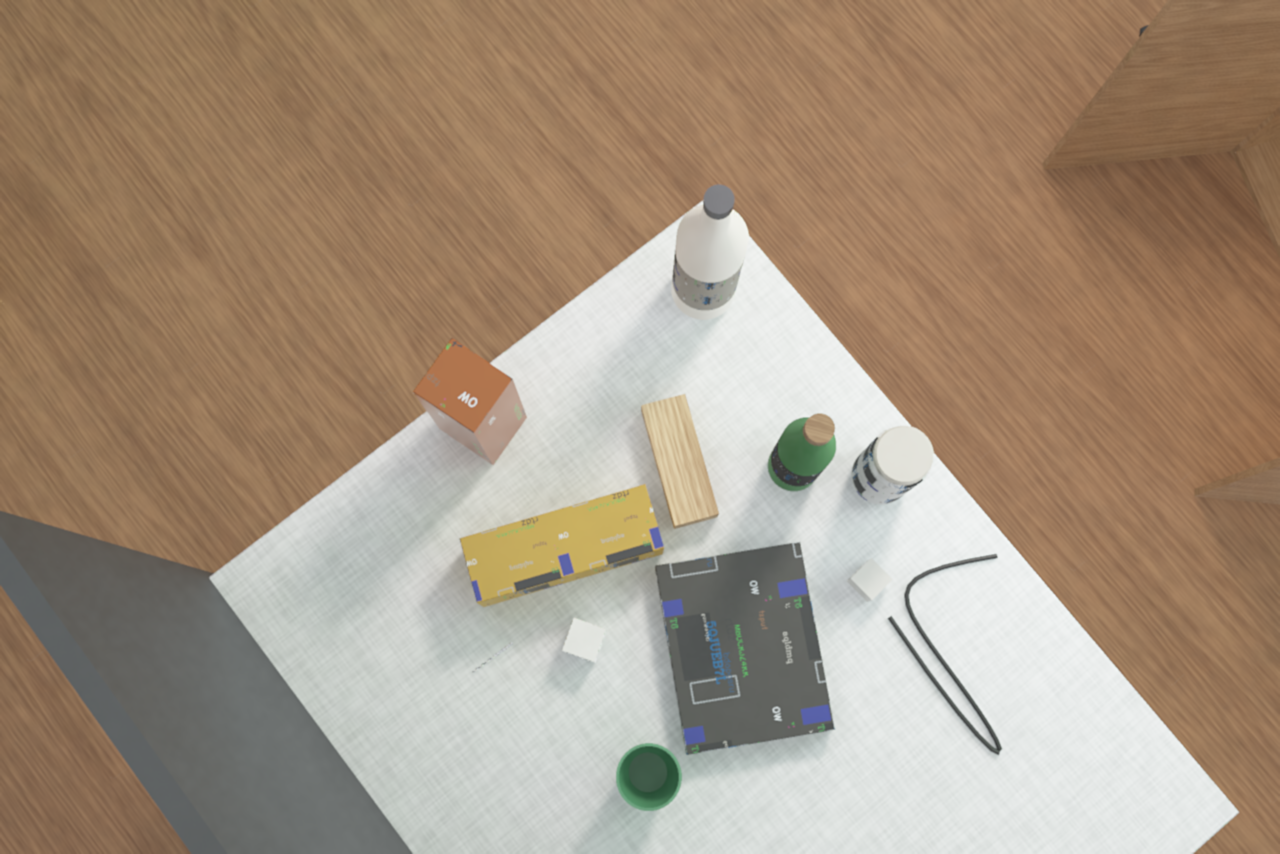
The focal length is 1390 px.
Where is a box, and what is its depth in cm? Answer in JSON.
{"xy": [744, 648], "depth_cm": 152.8}
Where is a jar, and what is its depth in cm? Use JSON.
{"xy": [892, 465], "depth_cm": 144.8}
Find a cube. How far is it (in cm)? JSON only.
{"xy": [869, 580], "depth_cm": 153.9}
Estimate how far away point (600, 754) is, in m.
1.53
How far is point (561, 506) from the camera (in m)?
1.59
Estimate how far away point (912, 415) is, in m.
2.56
